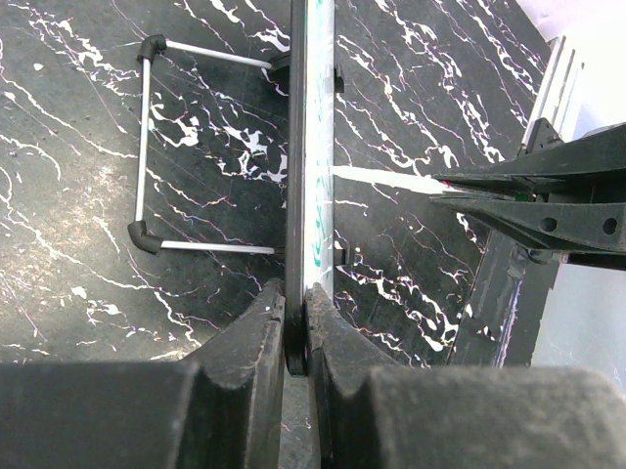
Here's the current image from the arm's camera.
How distant is the point at (87, 72) from the point at (602, 431)? (in cm) Format: JSON
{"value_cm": 32.6}
Based on this photo, what's the distance between the point at (420, 321) and the point at (411, 348)? (in cm) Format: JSON
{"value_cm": 2.8}
Give the 3D distance separating the point at (460, 415) and the point at (185, 117). (in cm) Format: JSON
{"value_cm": 31.6}
which is deeper the point at (411, 348) or the point at (18, 319)
Format: JSON
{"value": "point at (411, 348)"}
Can you tell me which is farther away, the point at (420, 321) or the point at (87, 72)? Format: JSON
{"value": "point at (420, 321)"}
Estimate depth: the point at (460, 415). (in cm) Format: JSON
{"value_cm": 3.1}
So how far away from us is the point at (185, 117) in this picture? (in cm) Format: JSON
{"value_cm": 31.1}
please estimate depth for the point at (602, 431)
(in cm) Format: JSON
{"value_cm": 3.1}
